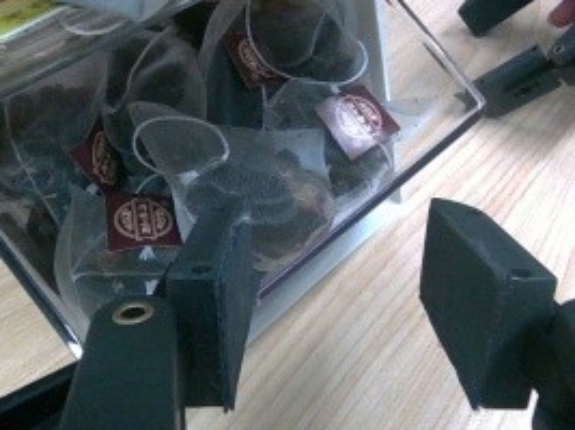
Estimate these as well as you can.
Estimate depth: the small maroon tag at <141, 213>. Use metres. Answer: 0.122
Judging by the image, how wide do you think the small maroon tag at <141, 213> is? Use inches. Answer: 0.7
